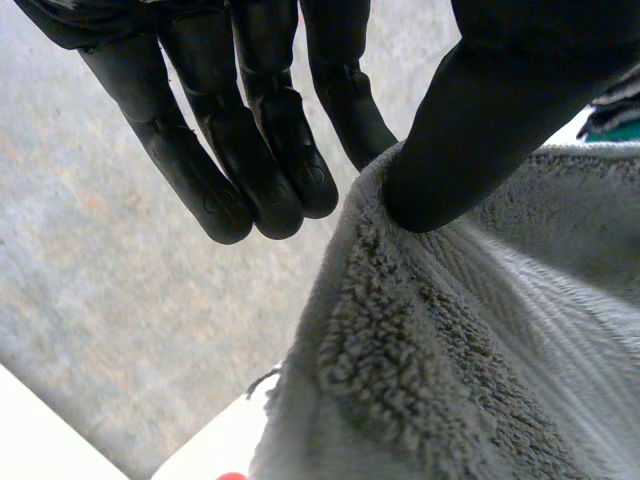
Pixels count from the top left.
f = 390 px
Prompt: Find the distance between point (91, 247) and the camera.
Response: Maybe 65.4 cm.

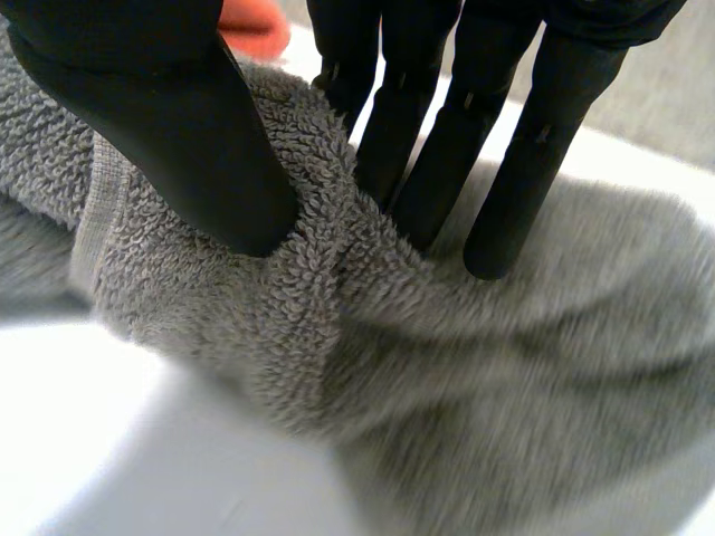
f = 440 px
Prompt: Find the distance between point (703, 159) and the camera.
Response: Maybe 54.7 cm.

